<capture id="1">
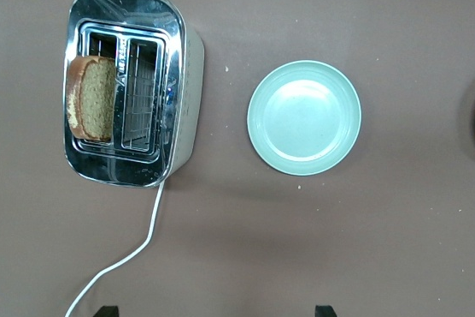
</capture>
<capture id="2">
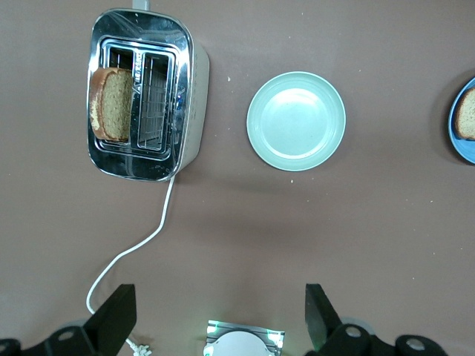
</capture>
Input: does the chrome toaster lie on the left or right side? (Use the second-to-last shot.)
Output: Left
